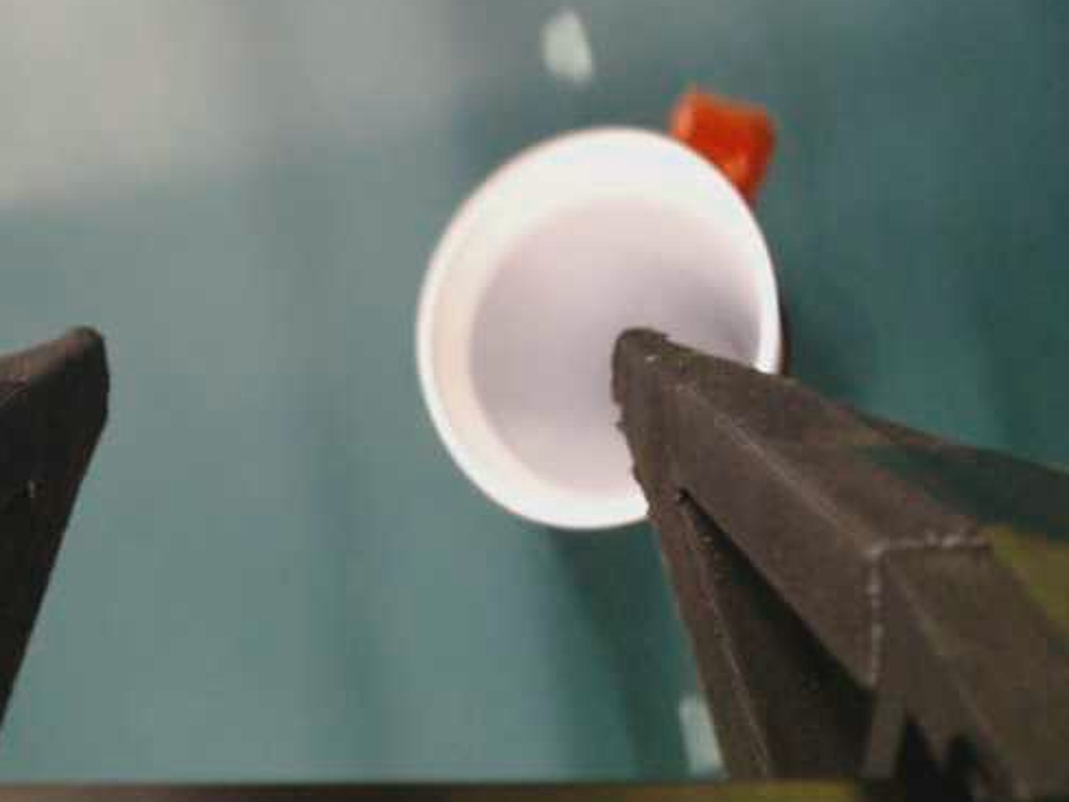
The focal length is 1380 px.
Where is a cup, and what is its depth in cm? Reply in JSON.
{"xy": [607, 228], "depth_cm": 32.2}
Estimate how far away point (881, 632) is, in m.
0.068
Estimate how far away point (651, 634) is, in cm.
36.0
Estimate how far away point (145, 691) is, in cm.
38.0
